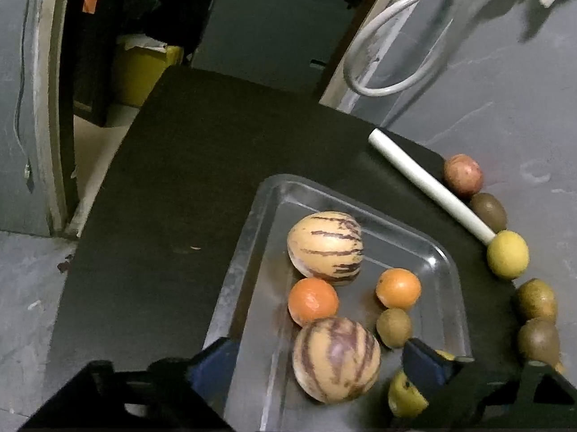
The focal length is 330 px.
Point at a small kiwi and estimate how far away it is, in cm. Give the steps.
Location: (394, 327)
Opposite edges: (390, 308), (398, 348)
Size in pixels = √((398 − 390)² + (348 − 308)²) = 41 px
Real size ≈ 2.9 cm
Depth = focal length × real size ÷ size in pixels = 330 × 2.9 ÷ 41 = 23.3 cm
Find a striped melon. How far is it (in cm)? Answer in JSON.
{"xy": [325, 245], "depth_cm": 21.4}
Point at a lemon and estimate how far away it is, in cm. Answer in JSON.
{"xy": [508, 253], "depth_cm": 35.1}
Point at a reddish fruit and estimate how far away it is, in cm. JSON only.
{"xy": [463, 175], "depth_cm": 44.0}
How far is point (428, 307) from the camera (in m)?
0.285
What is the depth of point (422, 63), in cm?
57.8
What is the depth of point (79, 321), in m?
0.153
